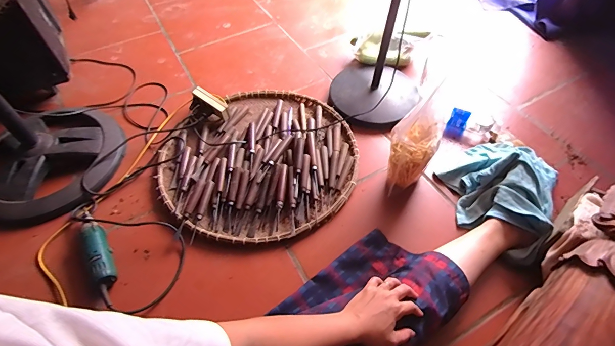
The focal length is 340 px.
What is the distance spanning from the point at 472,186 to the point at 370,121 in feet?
1.07

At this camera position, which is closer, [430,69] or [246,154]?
[246,154]

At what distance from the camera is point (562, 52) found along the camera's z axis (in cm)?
121.1

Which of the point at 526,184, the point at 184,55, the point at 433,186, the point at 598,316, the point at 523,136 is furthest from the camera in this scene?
the point at 184,55

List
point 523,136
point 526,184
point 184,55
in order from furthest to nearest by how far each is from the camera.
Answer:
point 184,55
point 523,136
point 526,184

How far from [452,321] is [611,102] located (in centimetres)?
89.4

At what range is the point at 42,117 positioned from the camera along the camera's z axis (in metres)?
1.02

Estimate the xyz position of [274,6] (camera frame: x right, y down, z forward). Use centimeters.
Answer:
(-14.2, -71.4, 147.7)

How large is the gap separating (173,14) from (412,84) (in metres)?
1.03

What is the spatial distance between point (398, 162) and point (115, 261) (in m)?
0.68

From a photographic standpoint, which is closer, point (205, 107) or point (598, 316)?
point (598, 316)

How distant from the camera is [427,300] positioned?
24.02 inches

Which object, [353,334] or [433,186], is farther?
[433,186]

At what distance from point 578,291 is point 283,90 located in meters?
0.87

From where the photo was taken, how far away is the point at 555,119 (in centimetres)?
101.1

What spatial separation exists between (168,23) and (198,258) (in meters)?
1.05

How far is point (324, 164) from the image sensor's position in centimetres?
90.7

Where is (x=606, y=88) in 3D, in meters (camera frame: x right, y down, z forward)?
(0.943, -0.267, 1.087)

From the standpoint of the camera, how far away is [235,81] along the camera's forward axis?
1.17 m

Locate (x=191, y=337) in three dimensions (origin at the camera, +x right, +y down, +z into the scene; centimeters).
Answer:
(-10.1, 14.4, 30.2)

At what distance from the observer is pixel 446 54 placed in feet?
3.90

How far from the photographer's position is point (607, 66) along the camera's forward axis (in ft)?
3.77

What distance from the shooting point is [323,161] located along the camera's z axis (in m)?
0.91
